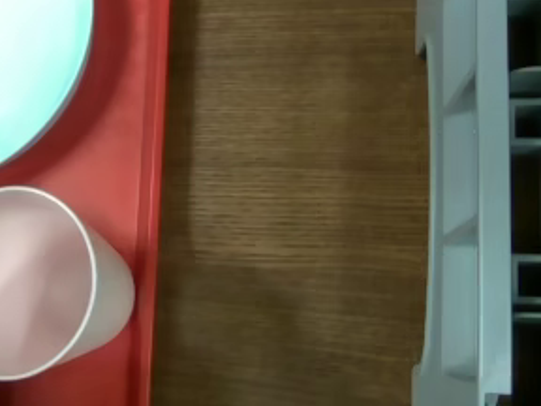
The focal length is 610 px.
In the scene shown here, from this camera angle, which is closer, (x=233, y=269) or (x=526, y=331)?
(x=526, y=331)

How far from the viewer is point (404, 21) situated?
32.5cm

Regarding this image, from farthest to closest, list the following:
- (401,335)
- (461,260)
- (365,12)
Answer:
(365,12), (401,335), (461,260)

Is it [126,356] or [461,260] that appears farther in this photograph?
[126,356]

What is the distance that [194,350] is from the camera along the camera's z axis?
0.300m

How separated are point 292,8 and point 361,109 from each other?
2.69 inches

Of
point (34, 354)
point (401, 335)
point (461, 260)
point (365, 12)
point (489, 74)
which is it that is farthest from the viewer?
point (365, 12)

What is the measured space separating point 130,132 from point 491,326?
8.20 inches

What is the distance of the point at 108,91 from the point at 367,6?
144mm

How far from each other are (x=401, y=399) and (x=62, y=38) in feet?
0.856

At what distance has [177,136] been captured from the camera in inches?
12.79

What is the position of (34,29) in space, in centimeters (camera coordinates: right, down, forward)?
(-13.7, -10.1, 34.4)

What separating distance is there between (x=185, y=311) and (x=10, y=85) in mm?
166

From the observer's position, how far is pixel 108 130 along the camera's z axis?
1.074ft

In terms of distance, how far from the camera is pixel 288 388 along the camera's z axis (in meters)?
0.292

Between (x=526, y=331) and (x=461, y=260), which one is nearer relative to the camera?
(x=461, y=260)

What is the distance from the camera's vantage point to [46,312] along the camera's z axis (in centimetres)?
30.1

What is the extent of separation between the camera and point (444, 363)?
235mm

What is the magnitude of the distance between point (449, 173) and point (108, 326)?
0.153 meters

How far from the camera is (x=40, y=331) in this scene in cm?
29.2

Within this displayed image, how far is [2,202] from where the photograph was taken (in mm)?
243

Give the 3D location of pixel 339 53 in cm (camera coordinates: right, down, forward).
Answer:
(3.4, -7.7, 32.5)

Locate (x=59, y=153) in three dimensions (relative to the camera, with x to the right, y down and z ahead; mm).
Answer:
(-117, -28, 328)
